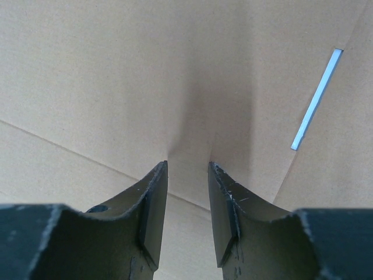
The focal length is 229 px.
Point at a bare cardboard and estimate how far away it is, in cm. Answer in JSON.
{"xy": [116, 87], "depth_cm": 16.0}
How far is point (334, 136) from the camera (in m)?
0.13
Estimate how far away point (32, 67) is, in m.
0.18
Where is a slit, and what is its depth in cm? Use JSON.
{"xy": [316, 98], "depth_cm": 12.9}
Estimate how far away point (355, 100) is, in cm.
12.4
